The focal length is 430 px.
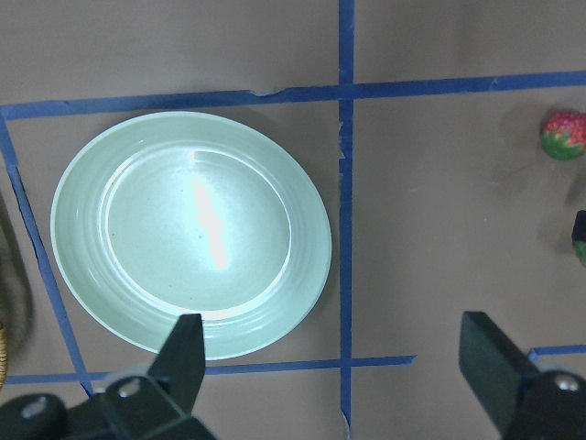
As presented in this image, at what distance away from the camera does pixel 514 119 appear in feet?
0.971

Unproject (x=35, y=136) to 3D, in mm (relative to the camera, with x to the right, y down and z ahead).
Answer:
(-182, -57, 293)

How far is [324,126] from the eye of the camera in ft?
0.967

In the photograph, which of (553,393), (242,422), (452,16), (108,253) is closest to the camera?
(553,393)

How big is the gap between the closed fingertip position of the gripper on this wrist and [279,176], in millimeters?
155

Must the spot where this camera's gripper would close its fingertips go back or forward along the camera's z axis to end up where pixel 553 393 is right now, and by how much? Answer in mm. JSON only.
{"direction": "back", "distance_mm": 64}

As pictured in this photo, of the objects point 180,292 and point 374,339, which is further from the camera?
point 374,339

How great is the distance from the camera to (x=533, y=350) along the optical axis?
382 millimetres

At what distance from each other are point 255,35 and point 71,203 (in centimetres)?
17.0

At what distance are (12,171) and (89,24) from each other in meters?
0.121

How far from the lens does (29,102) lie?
284mm

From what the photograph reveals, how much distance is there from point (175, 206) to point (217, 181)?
3.8 cm

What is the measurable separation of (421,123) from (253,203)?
0.131 meters

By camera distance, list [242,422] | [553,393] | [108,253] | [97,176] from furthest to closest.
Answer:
1. [242,422]
2. [108,253]
3. [97,176]
4. [553,393]

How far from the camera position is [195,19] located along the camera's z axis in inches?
10.46

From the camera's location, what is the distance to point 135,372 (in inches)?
15.05

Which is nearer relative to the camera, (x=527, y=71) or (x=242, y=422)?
(x=527, y=71)

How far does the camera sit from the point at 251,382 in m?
0.390

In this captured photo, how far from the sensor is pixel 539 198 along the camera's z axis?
321 mm

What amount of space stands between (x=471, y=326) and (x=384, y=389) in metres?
0.292

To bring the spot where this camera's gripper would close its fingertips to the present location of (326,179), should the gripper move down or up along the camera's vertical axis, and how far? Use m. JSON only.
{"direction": "up", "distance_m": 0.067}

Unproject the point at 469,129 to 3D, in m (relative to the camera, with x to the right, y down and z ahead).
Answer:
(0.118, -0.062, 0.298)

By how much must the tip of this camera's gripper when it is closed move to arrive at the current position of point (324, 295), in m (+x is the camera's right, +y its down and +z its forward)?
(0.009, 0.025, 0.193)

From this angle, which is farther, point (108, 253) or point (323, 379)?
point (323, 379)

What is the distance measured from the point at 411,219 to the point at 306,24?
15.8 centimetres

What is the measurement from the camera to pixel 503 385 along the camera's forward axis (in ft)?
0.371

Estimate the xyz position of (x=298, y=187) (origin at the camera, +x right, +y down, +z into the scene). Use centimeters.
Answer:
(-0.1, -2.2, 29.5)
